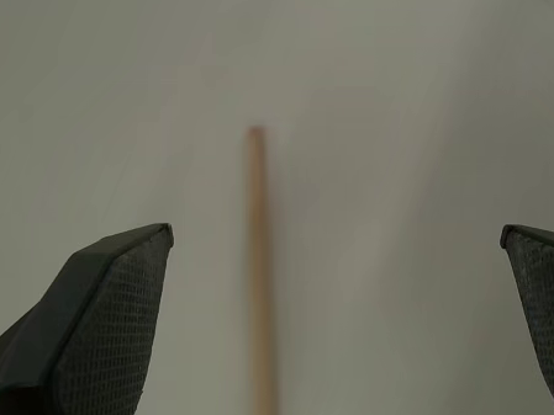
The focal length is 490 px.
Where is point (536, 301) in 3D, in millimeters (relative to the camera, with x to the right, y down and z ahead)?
(49, 18, 90)

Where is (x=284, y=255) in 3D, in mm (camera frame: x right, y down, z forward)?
(2, 16, 160)

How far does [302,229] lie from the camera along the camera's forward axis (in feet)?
0.532

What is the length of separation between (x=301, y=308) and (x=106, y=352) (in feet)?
0.302

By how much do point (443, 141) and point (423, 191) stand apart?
2.1cm

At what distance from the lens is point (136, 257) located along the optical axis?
8.4 cm

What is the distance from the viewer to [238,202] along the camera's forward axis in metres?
0.163

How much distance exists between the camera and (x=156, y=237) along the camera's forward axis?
95mm

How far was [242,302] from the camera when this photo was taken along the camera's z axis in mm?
156

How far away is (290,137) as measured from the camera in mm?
168

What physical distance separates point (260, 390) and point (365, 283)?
4.7cm

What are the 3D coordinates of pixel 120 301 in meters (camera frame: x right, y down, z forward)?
(-0.024, 0.014, 0.076)

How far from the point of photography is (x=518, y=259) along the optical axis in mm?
97

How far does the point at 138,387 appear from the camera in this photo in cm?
8.3

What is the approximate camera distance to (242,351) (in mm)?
152

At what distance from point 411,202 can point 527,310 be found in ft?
0.241
